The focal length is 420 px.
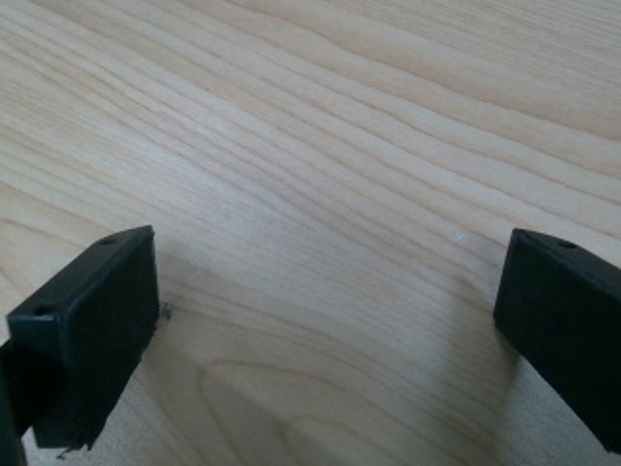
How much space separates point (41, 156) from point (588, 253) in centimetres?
13.9

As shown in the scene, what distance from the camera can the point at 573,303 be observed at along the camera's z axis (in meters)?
0.072

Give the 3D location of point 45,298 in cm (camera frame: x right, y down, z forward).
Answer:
(-3.9, 1.0, 6.0)

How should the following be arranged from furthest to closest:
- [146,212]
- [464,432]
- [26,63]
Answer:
[26,63]
[146,212]
[464,432]

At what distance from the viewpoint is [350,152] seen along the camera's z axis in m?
0.125

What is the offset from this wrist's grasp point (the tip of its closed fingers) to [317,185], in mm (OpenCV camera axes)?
(0, -20, 7)

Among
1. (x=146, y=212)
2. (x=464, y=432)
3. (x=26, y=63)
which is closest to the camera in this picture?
(x=464, y=432)

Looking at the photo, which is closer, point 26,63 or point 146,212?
point 146,212

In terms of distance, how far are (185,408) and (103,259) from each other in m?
0.040

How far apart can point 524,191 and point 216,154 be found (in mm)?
88

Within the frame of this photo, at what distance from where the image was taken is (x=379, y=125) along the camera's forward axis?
0.428 feet

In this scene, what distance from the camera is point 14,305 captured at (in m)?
0.099

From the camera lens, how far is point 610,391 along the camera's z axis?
6.6cm

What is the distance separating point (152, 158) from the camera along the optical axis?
0.398 feet

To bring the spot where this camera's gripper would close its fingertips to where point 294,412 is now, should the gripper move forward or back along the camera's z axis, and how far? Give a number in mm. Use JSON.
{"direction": "back", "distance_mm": 21}

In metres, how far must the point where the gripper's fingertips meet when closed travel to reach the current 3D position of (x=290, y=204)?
0.016

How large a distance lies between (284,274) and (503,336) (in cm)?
5.4

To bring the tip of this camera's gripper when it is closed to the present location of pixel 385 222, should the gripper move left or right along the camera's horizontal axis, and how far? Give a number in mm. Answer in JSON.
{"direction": "right", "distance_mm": 18}

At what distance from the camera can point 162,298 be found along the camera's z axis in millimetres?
102

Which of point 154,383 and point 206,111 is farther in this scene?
point 206,111

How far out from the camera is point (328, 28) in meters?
0.150

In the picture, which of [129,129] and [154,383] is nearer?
[154,383]

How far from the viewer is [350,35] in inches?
5.87

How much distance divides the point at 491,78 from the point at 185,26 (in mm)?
107

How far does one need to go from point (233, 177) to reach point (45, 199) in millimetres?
53

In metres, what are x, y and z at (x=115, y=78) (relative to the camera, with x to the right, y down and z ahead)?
(-0.065, -0.051, 0.135)

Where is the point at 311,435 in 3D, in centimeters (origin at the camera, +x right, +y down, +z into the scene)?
(0.0, 4.3, 9.0)
